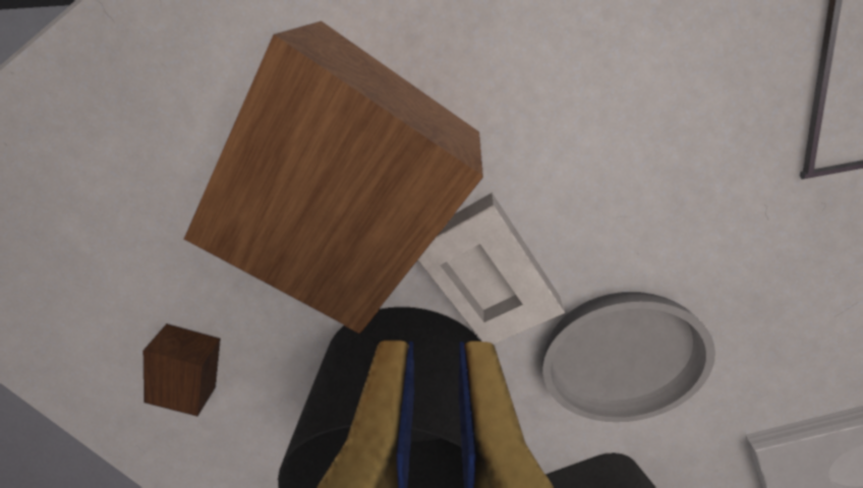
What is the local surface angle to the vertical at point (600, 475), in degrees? 0 degrees
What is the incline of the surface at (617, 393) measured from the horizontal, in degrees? 0 degrees
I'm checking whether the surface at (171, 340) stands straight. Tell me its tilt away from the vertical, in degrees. 0 degrees
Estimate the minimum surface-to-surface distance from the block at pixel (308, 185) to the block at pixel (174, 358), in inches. 4 inches
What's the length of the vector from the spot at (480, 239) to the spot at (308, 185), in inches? 3 inches
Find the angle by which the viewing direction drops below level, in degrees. 60 degrees
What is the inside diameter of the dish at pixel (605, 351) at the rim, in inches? 3 inches
